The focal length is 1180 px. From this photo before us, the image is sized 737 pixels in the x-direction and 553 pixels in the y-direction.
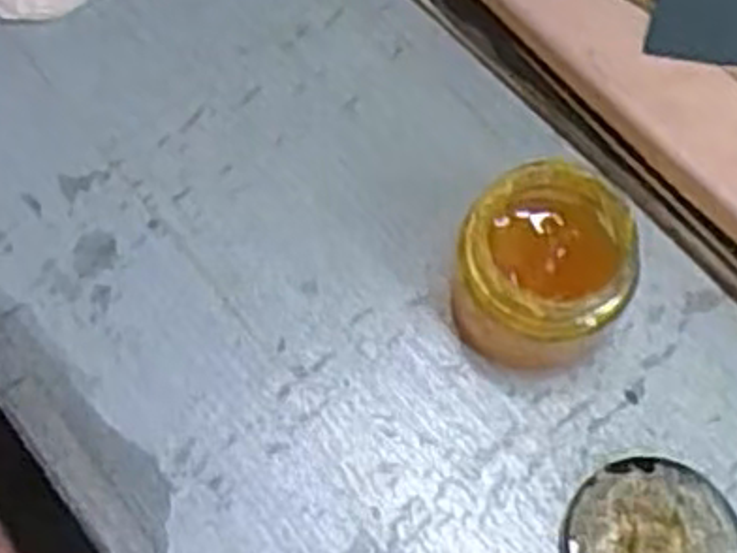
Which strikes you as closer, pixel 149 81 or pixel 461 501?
pixel 461 501

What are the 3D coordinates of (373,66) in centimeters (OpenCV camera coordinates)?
(0.2, -8.6, 48.1)

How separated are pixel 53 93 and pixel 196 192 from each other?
2.95 inches

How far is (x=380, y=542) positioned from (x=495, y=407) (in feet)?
0.205

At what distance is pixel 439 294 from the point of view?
1.442ft

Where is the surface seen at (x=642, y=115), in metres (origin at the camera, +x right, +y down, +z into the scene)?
(0.098, -0.058, 0.423)

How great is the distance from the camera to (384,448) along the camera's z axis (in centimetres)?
42.2

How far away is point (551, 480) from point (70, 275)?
0.631 feet

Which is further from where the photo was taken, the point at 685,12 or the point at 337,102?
the point at 337,102

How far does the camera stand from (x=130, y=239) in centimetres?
45.1

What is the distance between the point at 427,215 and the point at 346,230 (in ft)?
0.104

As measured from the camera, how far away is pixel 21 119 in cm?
46.8

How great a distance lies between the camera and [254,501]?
16.50 inches

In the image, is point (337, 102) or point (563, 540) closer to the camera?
point (563, 540)

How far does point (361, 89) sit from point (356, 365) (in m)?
0.116

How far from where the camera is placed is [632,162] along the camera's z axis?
1.425 ft

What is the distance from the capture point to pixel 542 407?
1.407 ft

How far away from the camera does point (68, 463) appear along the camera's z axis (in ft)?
1.389

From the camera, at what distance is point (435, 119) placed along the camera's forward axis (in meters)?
0.473

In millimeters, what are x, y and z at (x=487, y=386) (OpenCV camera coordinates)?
(43, 39, 431)

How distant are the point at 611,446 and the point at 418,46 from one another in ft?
0.586
